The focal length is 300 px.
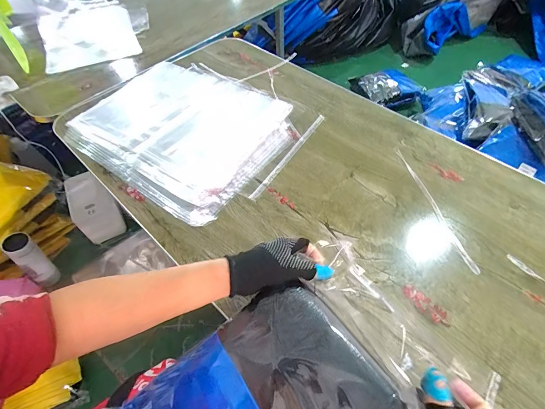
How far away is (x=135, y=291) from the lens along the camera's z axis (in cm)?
33.3

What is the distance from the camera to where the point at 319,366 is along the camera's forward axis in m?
0.333

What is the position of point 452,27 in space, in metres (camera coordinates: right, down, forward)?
(1.044, -1.028, 1.737)

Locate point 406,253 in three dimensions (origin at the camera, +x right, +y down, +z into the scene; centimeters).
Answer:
(22.1, 8.1, 49.5)

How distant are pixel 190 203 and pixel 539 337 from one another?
1.885 ft

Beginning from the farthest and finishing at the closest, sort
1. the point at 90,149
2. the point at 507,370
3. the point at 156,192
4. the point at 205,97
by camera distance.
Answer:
the point at 205,97 > the point at 90,149 > the point at 156,192 > the point at 507,370

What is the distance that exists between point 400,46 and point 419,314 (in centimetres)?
181.6

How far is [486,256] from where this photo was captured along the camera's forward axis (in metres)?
0.493

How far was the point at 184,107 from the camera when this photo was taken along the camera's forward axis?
718mm

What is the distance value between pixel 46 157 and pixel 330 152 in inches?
39.66

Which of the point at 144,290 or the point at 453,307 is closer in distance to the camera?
the point at 144,290

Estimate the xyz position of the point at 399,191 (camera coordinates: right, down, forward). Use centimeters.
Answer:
(24.4, -2.6, 57.2)

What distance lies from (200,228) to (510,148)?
0.850 metres

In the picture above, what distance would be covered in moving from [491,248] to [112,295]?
57.1 centimetres

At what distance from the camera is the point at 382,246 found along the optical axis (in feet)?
1.652

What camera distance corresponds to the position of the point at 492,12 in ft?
5.949

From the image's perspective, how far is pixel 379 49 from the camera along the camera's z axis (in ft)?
5.948

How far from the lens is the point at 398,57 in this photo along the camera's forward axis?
175.5 cm

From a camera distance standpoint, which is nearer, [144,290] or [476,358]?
[144,290]

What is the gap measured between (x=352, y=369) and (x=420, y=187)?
0.380m

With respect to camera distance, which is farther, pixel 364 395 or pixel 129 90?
pixel 129 90

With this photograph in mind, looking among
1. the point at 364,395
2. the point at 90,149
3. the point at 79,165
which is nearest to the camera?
the point at 364,395

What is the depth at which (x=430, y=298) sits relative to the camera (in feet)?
1.476
